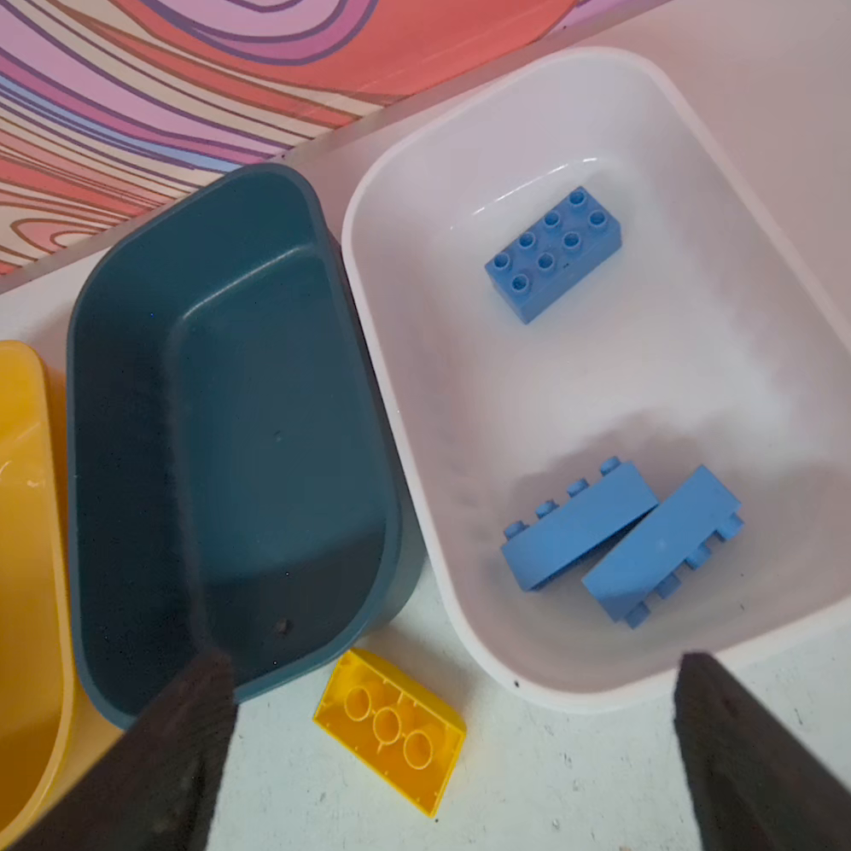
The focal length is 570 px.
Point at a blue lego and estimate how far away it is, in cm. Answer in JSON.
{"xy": [572, 241], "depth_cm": 28.5}
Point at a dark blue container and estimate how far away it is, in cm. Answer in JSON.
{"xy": [241, 518], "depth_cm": 31.8}
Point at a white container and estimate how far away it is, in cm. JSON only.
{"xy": [691, 362], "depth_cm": 26.6}
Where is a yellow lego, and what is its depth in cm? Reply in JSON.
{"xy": [378, 714], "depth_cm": 24.5}
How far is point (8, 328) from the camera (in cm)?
45.7
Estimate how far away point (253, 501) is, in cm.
32.0
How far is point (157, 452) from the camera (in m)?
0.338
